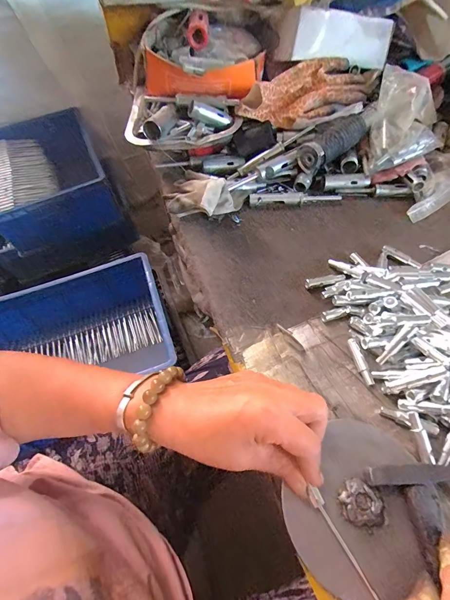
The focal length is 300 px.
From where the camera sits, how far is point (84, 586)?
24.4 cm

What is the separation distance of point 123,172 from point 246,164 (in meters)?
0.840

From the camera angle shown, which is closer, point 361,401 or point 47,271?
point 361,401

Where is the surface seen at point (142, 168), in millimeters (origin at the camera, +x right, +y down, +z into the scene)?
(-324, -516, 1193)

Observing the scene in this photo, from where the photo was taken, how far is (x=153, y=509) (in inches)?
15.75

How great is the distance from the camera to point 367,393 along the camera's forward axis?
309 mm

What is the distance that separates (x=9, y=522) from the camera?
0.232m

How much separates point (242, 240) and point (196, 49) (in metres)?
0.325

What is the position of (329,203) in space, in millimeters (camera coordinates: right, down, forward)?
(160, -147, 463)

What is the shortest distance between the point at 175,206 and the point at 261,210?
5.08 inches

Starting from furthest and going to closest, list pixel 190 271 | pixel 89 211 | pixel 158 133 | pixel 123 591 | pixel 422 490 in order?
1. pixel 89 211
2. pixel 158 133
3. pixel 190 271
4. pixel 123 591
5. pixel 422 490

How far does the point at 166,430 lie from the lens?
24.2cm

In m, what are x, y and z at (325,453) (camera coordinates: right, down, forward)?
(0.089, 0.137, 0.271)

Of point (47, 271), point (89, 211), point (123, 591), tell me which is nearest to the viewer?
point (123, 591)

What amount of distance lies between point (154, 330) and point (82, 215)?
363 millimetres

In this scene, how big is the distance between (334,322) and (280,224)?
176 millimetres

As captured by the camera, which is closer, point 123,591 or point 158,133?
point 123,591

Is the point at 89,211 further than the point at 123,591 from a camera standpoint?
Yes

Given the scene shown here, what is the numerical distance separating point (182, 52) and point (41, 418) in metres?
0.582

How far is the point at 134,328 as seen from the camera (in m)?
0.733

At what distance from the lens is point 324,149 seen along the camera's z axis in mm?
439

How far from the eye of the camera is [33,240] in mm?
805

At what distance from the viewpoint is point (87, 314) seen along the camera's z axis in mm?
705
